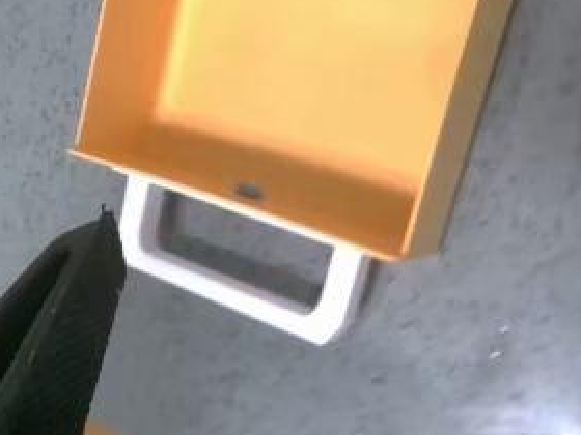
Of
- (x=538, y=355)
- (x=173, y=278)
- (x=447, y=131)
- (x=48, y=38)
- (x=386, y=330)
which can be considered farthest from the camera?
(x=48, y=38)

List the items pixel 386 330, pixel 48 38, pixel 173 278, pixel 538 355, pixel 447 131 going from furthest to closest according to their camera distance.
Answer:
pixel 48 38 > pixel 173 278 > pixel 386 330 > pixel 538 355 > pixel 447 131

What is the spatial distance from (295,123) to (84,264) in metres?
0.280

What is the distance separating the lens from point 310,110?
37.6cm

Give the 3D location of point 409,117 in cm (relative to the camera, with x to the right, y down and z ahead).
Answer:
(6.2, -5.1, 35.0)

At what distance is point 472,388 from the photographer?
1.084 feet

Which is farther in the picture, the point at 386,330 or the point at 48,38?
the point at 48,38

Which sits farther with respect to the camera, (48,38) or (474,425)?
(48,38)

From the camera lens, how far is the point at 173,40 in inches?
16.28

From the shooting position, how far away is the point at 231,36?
0.400 metres

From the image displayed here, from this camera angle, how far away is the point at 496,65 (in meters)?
0.331

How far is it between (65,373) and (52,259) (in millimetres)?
19

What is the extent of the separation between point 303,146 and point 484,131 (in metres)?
0.098

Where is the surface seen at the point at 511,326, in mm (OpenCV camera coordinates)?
(109, 54, 323)

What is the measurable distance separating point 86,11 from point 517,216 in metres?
0.301

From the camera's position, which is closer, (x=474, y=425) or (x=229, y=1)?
(x=474, y=425)

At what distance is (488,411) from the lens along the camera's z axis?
0.326 m

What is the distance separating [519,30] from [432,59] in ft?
0.142

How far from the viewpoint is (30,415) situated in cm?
8.6

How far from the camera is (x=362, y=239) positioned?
11.98 inches

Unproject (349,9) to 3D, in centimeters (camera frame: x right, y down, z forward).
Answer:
(3.2, -10.9, 36.6)

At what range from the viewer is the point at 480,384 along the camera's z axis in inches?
12.94

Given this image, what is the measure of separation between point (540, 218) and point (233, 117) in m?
0.181
